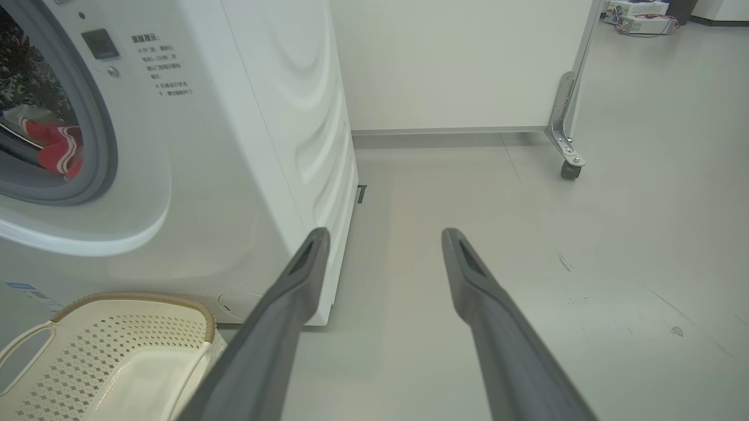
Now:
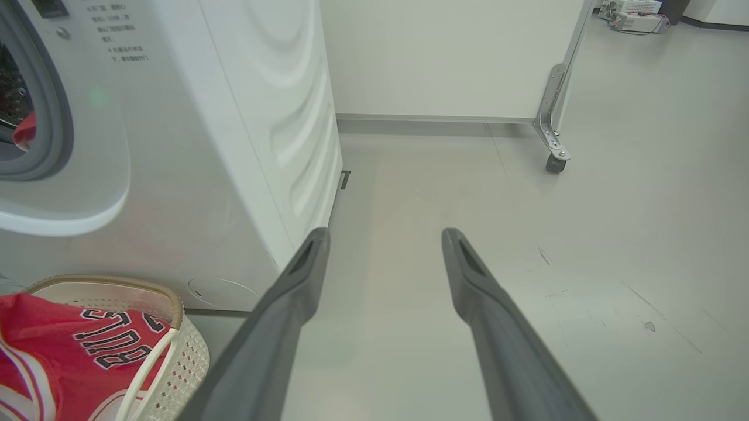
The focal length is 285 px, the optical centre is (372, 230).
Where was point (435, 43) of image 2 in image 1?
[445, 59]
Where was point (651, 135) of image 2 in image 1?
[667, 137]
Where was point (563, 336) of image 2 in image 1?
[588, 343]
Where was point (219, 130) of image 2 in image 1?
[253, 153]
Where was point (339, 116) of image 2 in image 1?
[354, 132]
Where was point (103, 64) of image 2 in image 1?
[151, 99]
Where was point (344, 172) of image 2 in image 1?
[360, 186]
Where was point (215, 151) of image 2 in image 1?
[249, 173]
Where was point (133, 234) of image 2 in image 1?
[169, 252]
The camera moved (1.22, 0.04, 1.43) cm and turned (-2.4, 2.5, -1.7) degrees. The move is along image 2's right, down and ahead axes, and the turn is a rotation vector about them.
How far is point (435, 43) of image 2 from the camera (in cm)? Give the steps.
Same point in image 1: (445, 59)
Lens distortion: small
Corrected for the turn = (445, 59) rotated by (2.4, -2.5, 1.7) degrees = (439, 46)
Shift in x = 439 - 435 = 4 px, too small to triangulate
Estimated depth ≈ 73.5 cm
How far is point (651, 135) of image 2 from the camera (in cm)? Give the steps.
Same point in image 1: (667, 137)
Lens distortion: too large to triangulate
Estimated depth ≈ 91.6 cm
